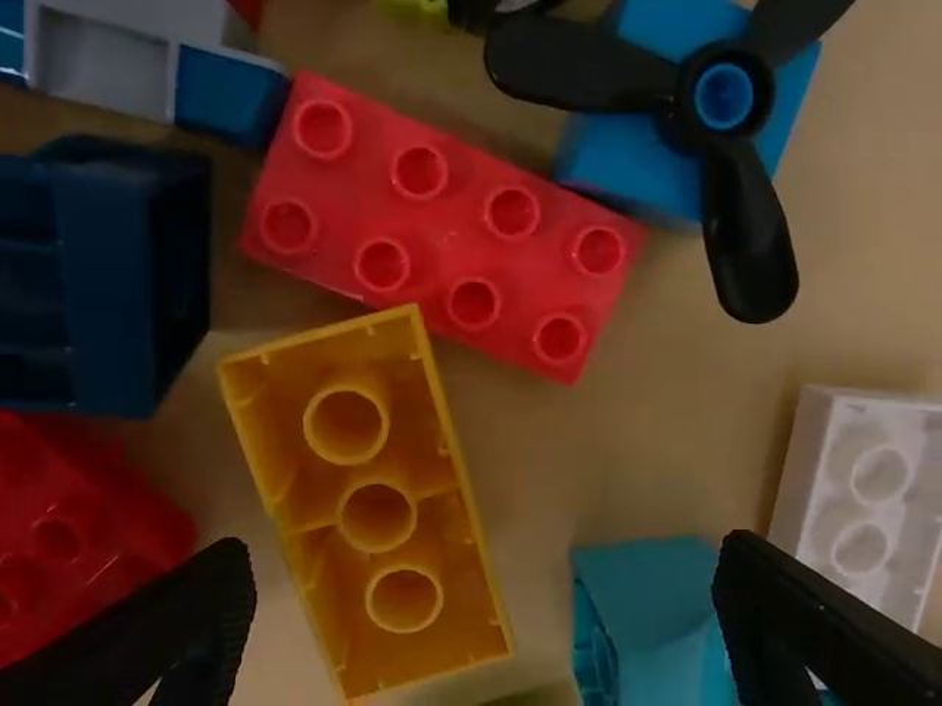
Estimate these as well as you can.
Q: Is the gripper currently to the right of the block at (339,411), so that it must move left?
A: yep
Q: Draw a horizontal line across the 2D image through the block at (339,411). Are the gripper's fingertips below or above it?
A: The gripper's fingertips appear below the block at (339,411) in the 2D image.
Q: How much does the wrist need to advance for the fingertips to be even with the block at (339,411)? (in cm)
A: Still 1.3 centimetres.
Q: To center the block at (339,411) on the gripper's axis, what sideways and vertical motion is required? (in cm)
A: Move 2.5 centimetres left and 2.2 centimetres up.
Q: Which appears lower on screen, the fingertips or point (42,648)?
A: In the picture, point (42,648) appears lower than the fingertips.
